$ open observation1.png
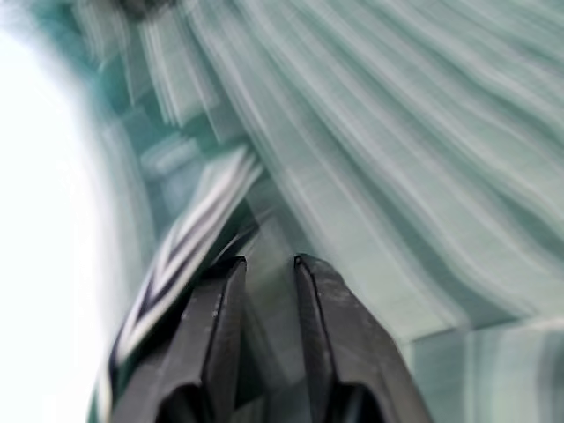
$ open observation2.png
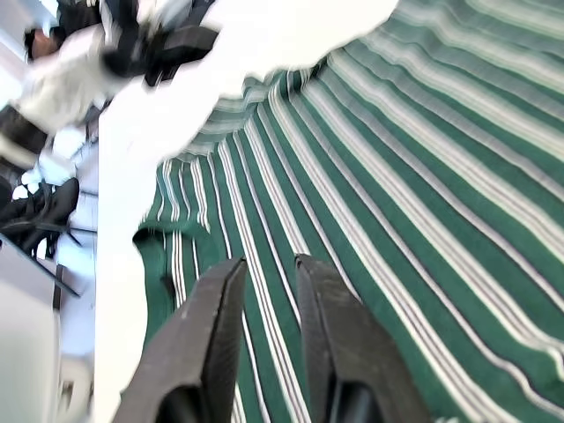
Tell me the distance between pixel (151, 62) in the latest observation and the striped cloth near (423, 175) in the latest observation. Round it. roughly 12 inches
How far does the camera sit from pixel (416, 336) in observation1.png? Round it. roughly 4 inches
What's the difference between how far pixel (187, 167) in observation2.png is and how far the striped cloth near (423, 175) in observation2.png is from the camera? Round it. roughly 6 inches
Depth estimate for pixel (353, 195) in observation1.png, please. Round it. roughly 5 inches
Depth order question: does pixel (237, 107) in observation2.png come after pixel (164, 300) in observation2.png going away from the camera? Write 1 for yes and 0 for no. 1
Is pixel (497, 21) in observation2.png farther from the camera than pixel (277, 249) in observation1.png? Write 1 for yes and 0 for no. 1
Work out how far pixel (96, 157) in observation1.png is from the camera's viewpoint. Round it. roughly 5 inches
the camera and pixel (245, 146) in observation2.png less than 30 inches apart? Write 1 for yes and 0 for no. 1
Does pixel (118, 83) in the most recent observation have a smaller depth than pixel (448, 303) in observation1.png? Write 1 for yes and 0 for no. 0
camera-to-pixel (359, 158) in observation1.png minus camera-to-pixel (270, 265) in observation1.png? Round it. roughly 1 inch
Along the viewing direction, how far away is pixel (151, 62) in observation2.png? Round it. roughly 11 inches
